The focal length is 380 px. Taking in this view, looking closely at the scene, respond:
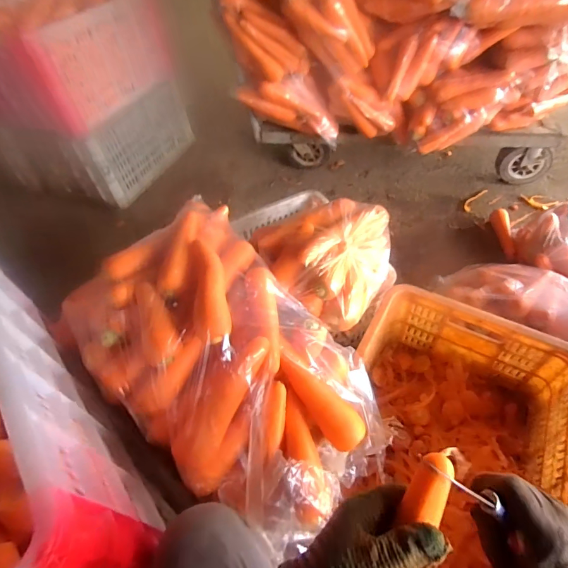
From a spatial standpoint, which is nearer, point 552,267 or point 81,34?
point 552,267

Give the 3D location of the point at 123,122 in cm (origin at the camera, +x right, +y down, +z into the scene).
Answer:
(-53.6, -55.4, 131.4)

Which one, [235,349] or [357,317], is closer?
[235,349]

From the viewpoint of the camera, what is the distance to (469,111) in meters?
1.011

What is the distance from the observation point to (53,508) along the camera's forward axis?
30.2 cm

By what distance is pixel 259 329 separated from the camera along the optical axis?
22.18 inches

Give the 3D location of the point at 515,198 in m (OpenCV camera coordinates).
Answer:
(0.833, -0.312, 1.276)

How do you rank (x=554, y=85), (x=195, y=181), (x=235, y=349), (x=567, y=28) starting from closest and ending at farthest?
1. (x=235, y=349)
2. (x=567, y=28)
3. (x=554, y=85)
4. (x=195, y=181)

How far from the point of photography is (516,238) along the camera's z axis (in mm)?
1110

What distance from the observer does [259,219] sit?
0.927m

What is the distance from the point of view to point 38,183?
143.2 cm

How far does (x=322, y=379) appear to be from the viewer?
543 millimetres

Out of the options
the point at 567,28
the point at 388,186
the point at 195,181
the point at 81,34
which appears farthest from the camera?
the point at 195,181

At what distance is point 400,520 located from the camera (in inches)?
11.41

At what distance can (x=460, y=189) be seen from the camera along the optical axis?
1320 mm

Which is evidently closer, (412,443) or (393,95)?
(412,443)

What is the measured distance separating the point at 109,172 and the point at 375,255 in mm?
1037

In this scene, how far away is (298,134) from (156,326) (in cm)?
97.9

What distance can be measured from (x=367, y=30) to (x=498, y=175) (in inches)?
28.25

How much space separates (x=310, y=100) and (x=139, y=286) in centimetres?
84.5

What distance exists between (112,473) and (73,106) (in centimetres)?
108.5

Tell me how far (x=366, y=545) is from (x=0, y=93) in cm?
148.7

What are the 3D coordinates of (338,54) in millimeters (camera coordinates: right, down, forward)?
(149, -626, 981)
